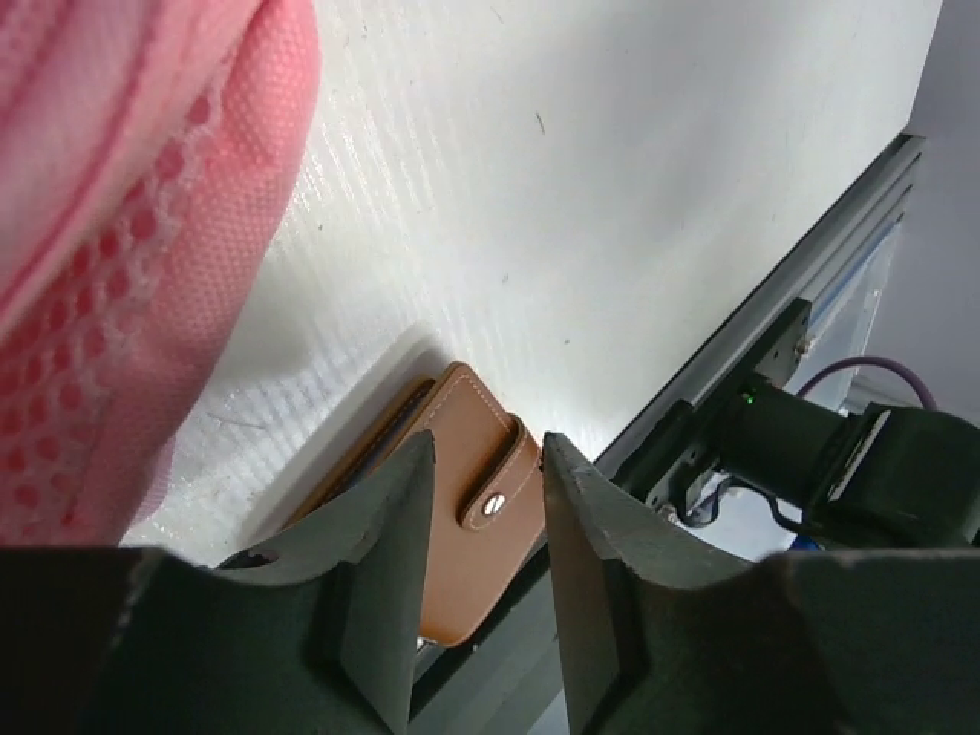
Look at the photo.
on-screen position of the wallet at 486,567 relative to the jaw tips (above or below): below
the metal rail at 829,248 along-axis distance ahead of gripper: 26.1 centimetres
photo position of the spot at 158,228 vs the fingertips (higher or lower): higher
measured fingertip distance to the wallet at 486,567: 8.9 centimetres
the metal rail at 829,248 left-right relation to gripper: right
